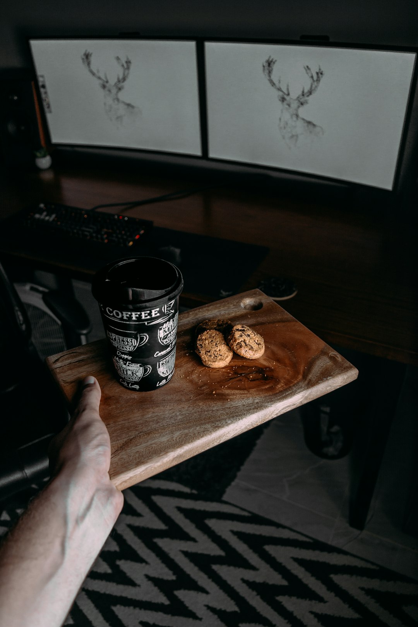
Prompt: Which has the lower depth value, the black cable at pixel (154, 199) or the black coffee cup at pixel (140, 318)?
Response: Of the two, the black cable at pixel (154, 199) and the black coffee cup at pixel (140, 318), the one nearest the camera is the black coffee cup.

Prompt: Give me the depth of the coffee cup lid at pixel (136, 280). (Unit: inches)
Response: The coffee cup lid at pixel (136, 280) sits 28.9 inches from the camera.

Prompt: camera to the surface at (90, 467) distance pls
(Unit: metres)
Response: Looking through the camera, the surface at (90, 467) is about 0.686 metres away.

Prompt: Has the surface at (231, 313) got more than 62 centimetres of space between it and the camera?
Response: Yes.

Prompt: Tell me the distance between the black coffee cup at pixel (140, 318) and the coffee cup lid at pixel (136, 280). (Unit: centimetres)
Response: The Euclidean distance from the black coffee cup at pixel (140, 318) to the coffee cup lid at pixel (136, 280) measures 6.3 centimetres.

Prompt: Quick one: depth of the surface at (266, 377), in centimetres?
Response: The estimated depth of the surface at (266, 377) from the camera is 77.0 centimetres.

